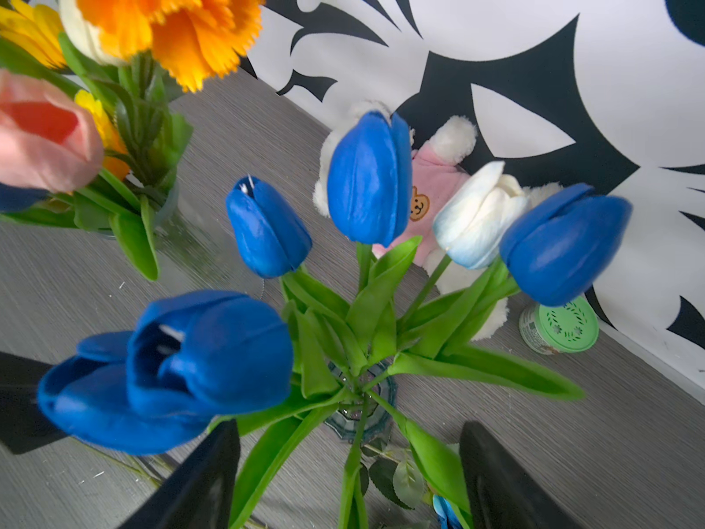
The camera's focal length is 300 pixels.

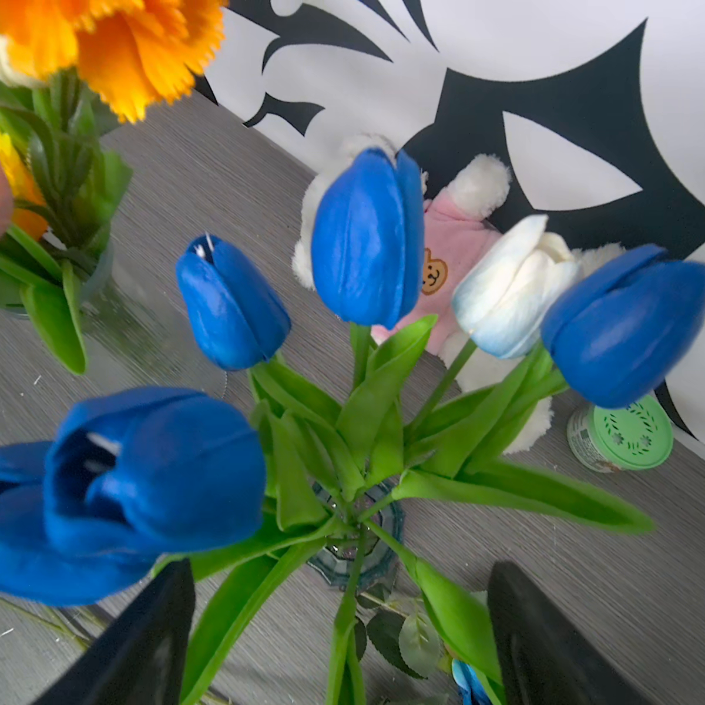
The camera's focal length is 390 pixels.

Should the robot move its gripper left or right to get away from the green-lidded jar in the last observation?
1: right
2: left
2

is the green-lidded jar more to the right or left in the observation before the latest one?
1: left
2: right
2

